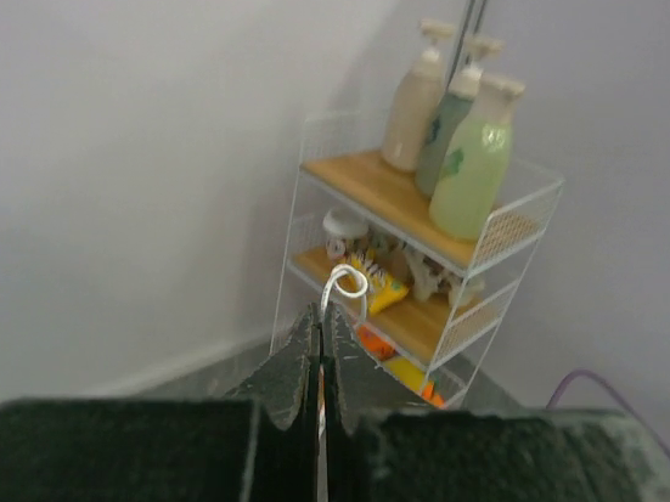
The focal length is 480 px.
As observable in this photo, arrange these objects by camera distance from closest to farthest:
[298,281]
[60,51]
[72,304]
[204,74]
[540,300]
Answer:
1. [60,51]
2. [204,74]
3. [72,304]
4. [540,300]
5. [298,281]

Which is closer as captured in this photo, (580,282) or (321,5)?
(321,5)

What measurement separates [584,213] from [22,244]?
840mm

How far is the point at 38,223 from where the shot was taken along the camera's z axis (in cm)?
60.3

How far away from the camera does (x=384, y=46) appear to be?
2.645 feet

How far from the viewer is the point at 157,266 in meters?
0.748

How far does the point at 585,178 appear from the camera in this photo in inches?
30.70

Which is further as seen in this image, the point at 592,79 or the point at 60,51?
the point at 592,79

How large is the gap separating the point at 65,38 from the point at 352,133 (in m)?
0.464

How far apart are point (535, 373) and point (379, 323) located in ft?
1.418

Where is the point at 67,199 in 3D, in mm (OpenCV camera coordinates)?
(-347, -66, 611)

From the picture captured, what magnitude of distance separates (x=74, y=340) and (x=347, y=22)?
646 mm

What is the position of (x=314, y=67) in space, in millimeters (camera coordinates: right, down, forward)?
(-32, -286, 742)

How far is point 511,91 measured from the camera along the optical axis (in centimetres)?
48.9

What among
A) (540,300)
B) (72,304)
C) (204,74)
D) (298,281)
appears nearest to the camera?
(204,74)

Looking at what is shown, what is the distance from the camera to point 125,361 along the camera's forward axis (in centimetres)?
80.0

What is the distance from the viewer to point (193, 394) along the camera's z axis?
82.4cm

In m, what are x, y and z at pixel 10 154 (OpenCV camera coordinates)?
(-0.378, -0.112, 0.546)

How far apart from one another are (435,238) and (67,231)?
0.483 m

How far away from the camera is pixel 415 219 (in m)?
0.602

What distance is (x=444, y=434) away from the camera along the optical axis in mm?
32

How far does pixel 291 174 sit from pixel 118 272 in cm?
31.9

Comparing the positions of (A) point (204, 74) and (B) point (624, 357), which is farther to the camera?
(B) point (624, 357)
